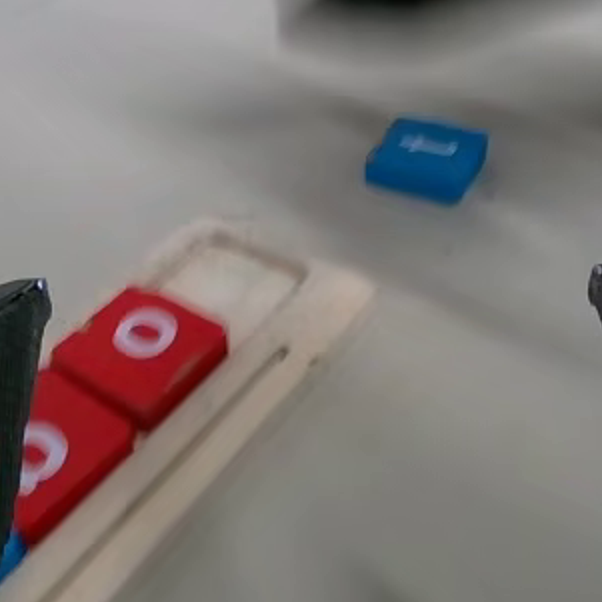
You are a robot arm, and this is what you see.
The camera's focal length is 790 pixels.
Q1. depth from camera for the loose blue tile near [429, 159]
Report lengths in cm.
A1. It's roughly 23.2 centimetres from the lens.

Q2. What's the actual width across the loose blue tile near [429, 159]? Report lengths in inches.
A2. Around 1.2 inches across.

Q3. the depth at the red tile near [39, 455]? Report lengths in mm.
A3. The red tile near [39, 455] sits about 156 millimetres away.

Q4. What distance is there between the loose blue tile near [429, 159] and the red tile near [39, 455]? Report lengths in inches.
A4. 5.5 inches or so.

